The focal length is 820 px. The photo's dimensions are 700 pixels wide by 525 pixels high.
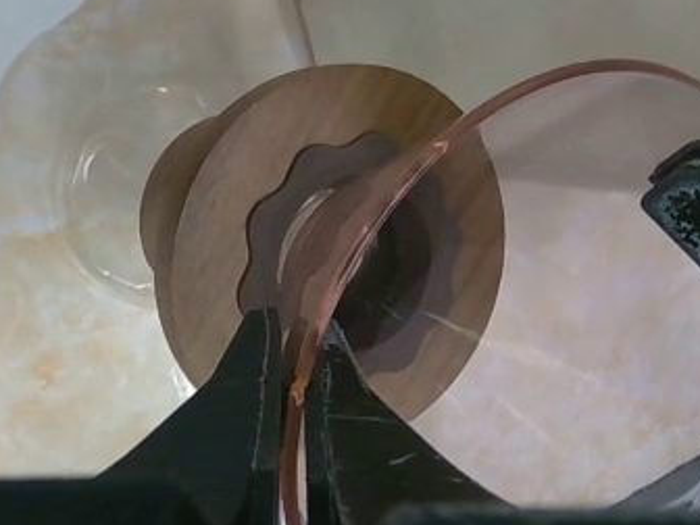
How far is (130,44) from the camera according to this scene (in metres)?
0.307

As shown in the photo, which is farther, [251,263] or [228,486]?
[251,263]

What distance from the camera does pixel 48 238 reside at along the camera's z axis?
0.998ft

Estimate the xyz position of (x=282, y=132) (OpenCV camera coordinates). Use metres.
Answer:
(-0.016, -0.030, 0.188)

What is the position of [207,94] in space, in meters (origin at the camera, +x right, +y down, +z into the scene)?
(-0.059, -0.069, 0.328)

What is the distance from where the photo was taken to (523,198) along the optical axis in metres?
0.196

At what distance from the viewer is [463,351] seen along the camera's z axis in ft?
0.673

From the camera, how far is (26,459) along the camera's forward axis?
0.316 meters

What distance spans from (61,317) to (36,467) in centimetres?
6.2

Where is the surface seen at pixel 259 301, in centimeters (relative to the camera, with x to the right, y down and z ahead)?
(-2.2, 0.9, 19.3)

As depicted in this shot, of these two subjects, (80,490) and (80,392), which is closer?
(80,490)

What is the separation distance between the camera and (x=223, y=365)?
0.114 metres

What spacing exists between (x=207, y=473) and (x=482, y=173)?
12.6cm

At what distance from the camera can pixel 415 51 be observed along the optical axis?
314 mm

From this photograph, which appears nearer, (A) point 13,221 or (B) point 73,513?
(B) point 73,513

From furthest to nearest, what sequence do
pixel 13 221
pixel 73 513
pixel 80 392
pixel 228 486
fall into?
pixel 80 392
pixel 13 221
pixel 228 486
pixel 73 513

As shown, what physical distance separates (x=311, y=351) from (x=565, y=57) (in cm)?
18.6

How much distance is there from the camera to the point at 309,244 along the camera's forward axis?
18.9 centimetres

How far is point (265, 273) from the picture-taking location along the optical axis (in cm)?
19.3

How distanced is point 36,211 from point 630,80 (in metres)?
0.224

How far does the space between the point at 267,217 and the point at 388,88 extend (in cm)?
4.4

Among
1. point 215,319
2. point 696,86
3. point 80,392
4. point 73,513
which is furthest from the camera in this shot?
point 80,392
